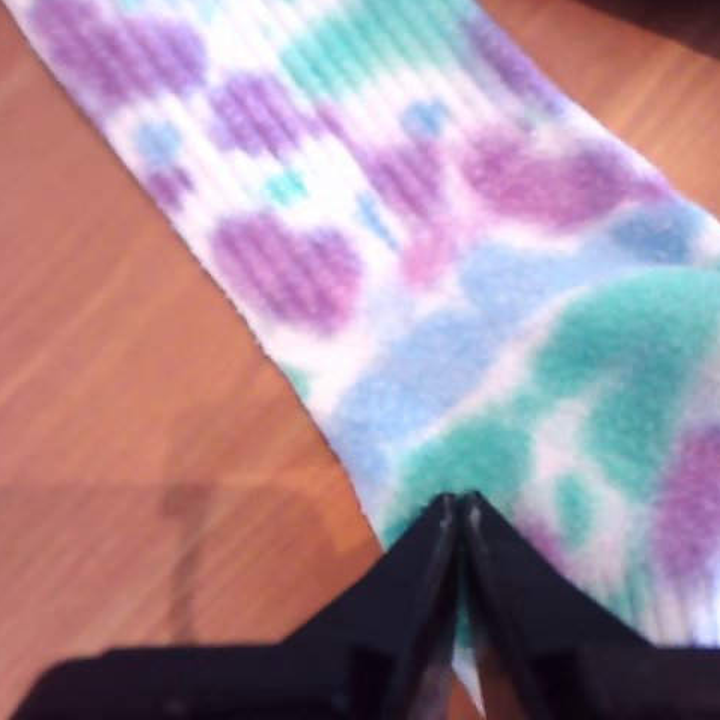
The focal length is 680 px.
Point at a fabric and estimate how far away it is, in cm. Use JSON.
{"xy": [499, 312], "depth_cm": 12.5}
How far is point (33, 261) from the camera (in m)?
0.128
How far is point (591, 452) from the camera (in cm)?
12.1
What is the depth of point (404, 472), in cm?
12.2
